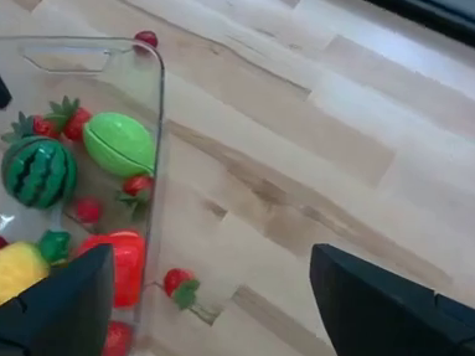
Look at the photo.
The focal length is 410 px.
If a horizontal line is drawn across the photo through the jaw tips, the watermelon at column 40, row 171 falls above it.
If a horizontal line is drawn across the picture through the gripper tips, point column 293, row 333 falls below it.
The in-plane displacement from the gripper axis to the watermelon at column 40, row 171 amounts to 12.9 cm to the left and 4.4 cm down.
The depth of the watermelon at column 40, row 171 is 32.5 cm.
